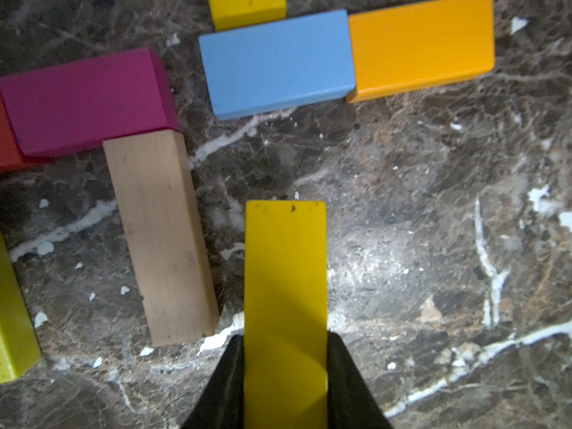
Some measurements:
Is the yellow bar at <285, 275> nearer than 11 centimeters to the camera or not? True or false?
true
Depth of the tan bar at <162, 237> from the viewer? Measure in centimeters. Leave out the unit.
10.4
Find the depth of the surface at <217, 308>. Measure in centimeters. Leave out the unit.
12.4
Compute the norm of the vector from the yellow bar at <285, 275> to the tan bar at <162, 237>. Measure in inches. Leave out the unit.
2.3
